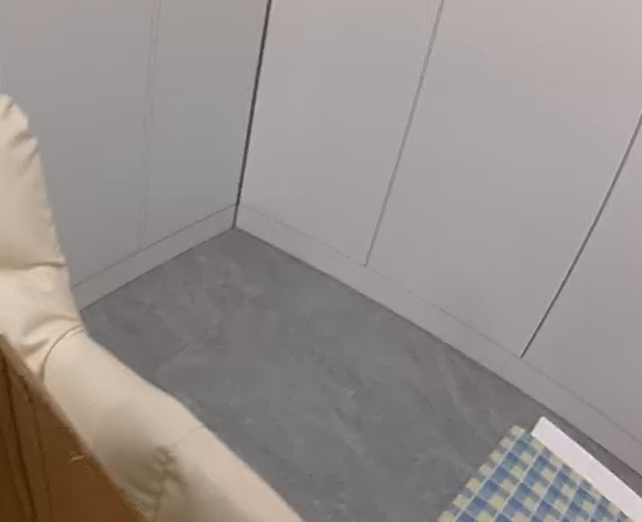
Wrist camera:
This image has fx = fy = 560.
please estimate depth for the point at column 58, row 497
31.8 cm, roughly.
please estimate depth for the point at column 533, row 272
124.0 cm, roughly.
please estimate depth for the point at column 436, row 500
101.0 cm, roughly.
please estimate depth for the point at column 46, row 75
87.4 cm, roughly.
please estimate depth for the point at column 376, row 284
148.9 cm, roughly.
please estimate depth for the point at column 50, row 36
84.3 cm, roughly.
